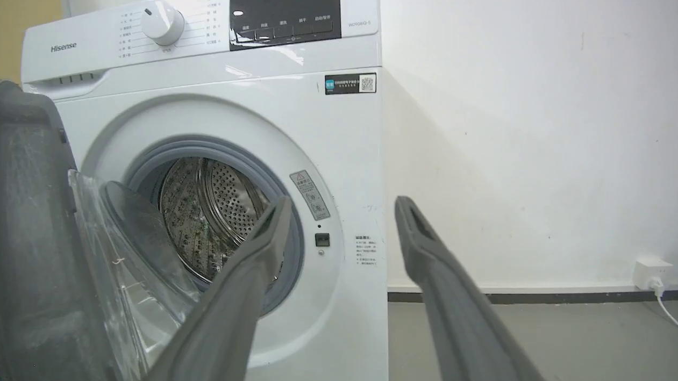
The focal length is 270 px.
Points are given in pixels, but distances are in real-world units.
* **straight-line distance the spot at (355, 313) to the spot at (572, 207):** 84.3 centimetres.
* **the spot at (400, 74) camera range:** 79.1 centimetres.
* **depth diff the spot at (572, 207) - the spot at (291, 72):** 48.0 centimetres.
